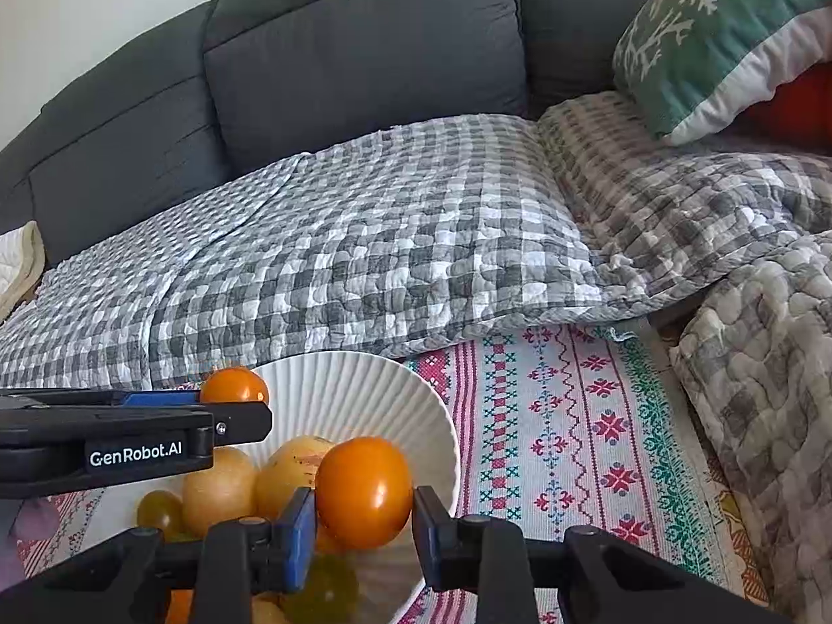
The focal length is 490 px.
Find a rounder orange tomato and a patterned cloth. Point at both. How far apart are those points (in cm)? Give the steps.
Rounder orange tomato: at (365, 477), depth ≈ 13.3 cm
Patterned cloth: at (405, 240), depth ≈ 33.8 cm
Offset across the image ≈ 13.0 cm
Depth offset = 33.8 − 13.3 = 20.5 cm
Total distance = √(offset across the image² + depth offset²) = √(13.0² + 20.5²) = 24.3 cm
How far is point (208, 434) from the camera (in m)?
0.160
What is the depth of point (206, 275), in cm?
42.8
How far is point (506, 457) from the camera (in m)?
0.231
